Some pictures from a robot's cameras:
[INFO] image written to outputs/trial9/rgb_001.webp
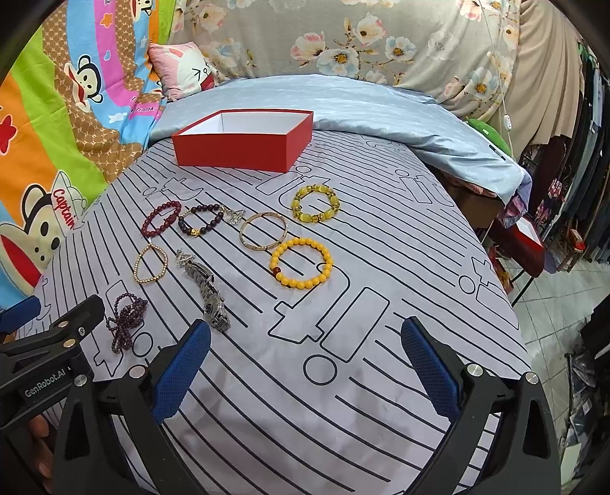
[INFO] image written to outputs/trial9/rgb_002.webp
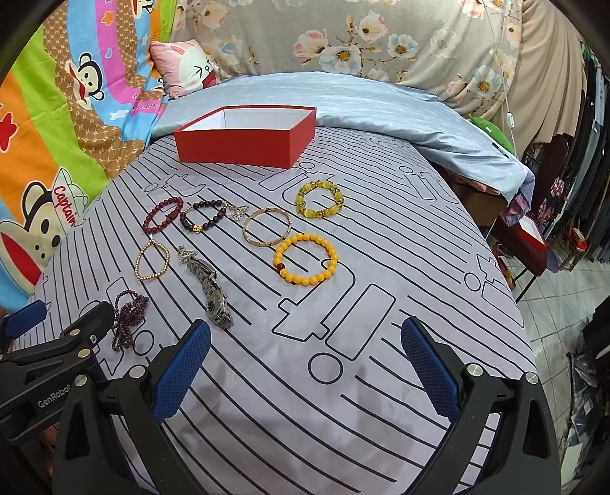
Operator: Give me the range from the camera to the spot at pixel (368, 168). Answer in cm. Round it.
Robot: ~37 cm
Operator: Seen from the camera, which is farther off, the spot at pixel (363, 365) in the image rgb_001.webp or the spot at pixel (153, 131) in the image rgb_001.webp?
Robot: the spot at pixel (153, 131) in the image rgb_001.webp
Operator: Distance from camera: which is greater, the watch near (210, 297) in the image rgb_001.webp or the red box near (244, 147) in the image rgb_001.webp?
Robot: the red box
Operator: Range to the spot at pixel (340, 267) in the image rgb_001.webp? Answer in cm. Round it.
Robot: ~24 cm
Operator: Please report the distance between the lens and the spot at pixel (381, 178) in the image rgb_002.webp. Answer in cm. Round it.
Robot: ~35 cm
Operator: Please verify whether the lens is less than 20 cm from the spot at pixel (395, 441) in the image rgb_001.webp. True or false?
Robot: true
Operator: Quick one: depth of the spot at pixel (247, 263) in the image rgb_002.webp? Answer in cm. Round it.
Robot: ~23 cm
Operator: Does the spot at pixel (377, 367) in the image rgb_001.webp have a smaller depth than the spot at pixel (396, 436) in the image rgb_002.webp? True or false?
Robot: false
